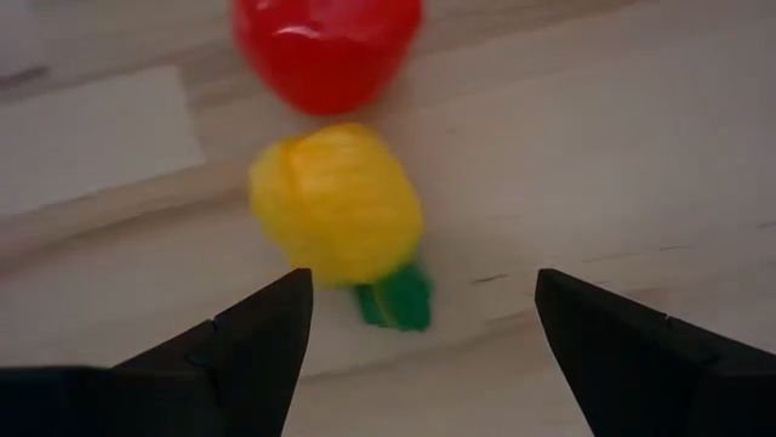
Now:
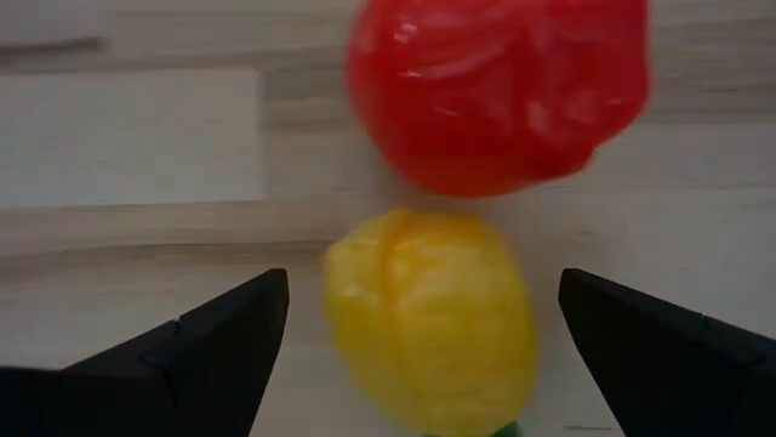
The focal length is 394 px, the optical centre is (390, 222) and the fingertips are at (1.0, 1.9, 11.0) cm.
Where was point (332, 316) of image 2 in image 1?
[263, 210]
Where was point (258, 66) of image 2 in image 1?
[173, 62]
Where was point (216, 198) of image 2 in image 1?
[166, 168]
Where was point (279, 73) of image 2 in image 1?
[192, 64]
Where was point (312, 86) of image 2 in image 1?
[219, 69]
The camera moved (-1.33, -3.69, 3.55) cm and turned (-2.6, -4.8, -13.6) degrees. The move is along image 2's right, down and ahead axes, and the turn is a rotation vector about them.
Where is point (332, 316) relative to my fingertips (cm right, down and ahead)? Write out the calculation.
Match in image 1: (263, 210)
Lens distortion: small
Without the rotation = (263, 210) rotated by (2.6, 4.8, 13.6) degrees = (306, 168)
Parallax in y = 168 − 316 = -148 px
Pixels from centre = 168 − 222 = -54 px
Depth = (focal length × move down − pixels from centre × move ahead) ÷ parallax = (394 × (-3.69) − (-54) × 3.55) ÷ (-148) = (-1453.86 − (-191.7)) ÷ (-148) = -1262.16 ÷ (-148) = 8.5 cm
Right of the camera = (x − centre x) × depth ÷ focal length = (332 − 390) × 8.5 ÷ 394 = -1.3 cm
Down from the camera = (y − centre y) × depth ÷ focal length = (316 − 222) × 8.5 ÷ 394 = 2.0 cm
From the fingertips = (right, down, depth) − fingertips = (-1.3, 2.0, 8.5) − (1.0, 1.9, 11.0) = (-2.3, 0.1, -2.5) cm
If I closed now, would that point be between the fingertips? maybe
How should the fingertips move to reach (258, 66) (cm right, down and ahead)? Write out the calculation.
Match in image 1: (173, 62)
Lens distortion: small
Without the rotation = (173, 62) rotated by (2.6, 4.8, 13.6) degrees = (254, 5)
Parallax in y = 5 − 66 = -61 px
Pixels from centre = 5 − 222 = -217 px
Depth = (focal length × move down − pixels from centre × move ahead) ÷ parallax = (394 × (-3.69) − (-217) × 3.55) ÷ (-61) = (-1453.86 − (-770.35)) ÷ (-61) = -683.51 ÷ (-61) = 11.2 cm
Right of the camera = (x − centre x) × depth ÷ focal length = (258 − 390) × 11.2 ÷ 394 = -3.8 cm
Down from the camera = (y − centre y) × depth ÷ focal length = (66 − 222) × 11.2 ÷ 394 = -4.4 cm
From the fingertips = (right, down, depth) − fingertips = (-3.8, -4.4, 11.2) − (1.0, 1.9, 11.0) = (-4.8, -6.3, 0.2) cm
If I closed now, would that point be between the fingertips? no
